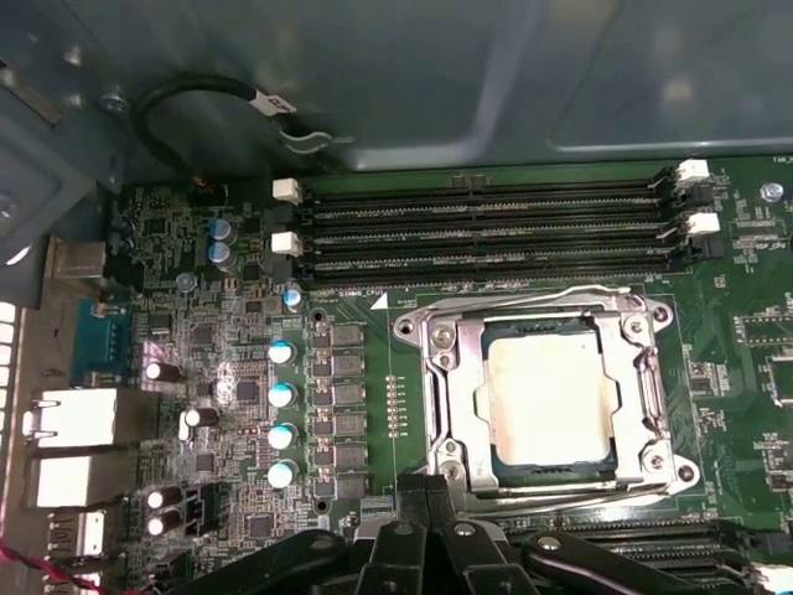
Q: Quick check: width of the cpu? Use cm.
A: Approximately 4.4 cm.
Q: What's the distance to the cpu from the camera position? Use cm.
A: Its depth is about 16.7 cm.
